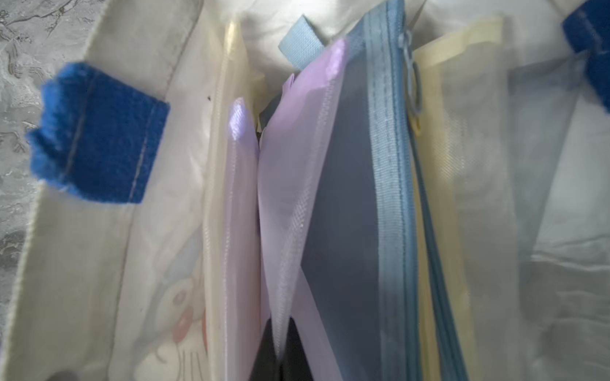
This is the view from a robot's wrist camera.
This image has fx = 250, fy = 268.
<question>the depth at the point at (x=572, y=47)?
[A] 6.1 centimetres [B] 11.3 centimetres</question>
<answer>[B]</answer>
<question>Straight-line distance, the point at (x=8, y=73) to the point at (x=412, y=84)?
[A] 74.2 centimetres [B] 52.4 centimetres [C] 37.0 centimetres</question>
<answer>[B]</answer>
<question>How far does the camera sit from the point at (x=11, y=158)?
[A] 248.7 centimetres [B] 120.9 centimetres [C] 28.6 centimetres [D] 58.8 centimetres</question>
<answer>[C]</answer>
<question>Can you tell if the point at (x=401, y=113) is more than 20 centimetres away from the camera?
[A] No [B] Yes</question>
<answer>[A]</answer>
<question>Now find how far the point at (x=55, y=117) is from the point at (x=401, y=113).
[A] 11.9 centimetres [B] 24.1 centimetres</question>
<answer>[A]</answer>
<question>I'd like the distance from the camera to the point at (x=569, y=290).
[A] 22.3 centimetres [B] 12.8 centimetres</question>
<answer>[B]</answer>
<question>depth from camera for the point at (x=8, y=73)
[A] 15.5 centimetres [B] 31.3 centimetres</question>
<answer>[B]</answer>
